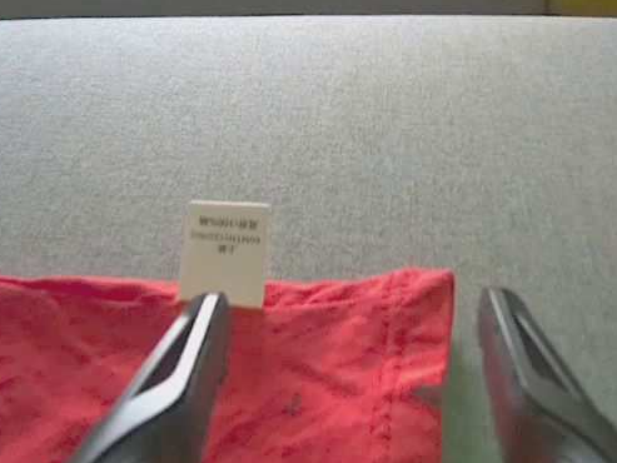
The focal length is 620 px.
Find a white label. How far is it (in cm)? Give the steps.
Position in the image: (227, 225)
Edges: (183, 249), (266, 257)
Size in the image = √((266 − 183)² + (257 − 249)²) = 83 px
Actual size ≈ 2.6 cm
Distance from the camera = focal length × actual size / size in the image = 620 × 2.6 / 83 = 19.4 cm
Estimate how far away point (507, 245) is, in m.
0.213
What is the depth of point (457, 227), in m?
0.220
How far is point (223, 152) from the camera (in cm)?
25.3
